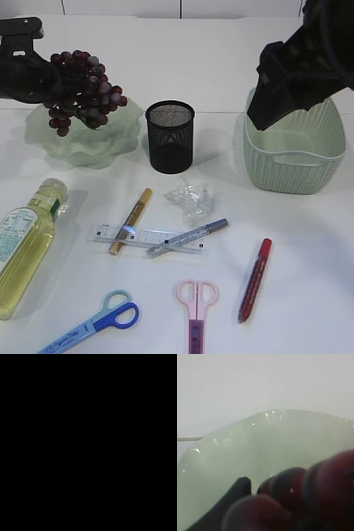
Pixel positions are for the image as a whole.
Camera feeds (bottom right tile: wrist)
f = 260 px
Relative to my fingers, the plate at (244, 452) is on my left.
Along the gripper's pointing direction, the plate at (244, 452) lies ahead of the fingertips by 10 cm.
